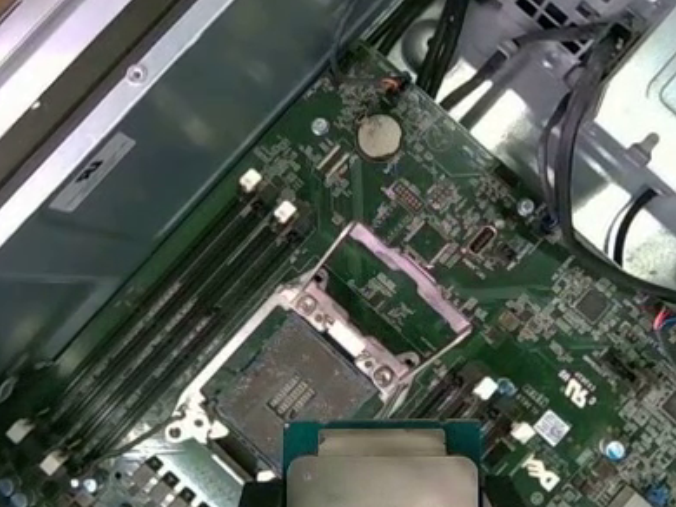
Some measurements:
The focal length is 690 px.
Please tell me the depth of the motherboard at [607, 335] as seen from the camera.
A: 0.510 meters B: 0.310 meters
B

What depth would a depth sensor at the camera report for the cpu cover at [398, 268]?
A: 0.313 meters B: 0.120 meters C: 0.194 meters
A

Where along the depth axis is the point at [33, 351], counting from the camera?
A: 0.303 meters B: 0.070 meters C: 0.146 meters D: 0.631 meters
A

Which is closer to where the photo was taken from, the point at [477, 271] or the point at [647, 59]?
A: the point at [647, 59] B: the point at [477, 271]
A

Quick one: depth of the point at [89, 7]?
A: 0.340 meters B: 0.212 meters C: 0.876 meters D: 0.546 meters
A

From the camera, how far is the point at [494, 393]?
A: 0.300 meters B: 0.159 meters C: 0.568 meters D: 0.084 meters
A

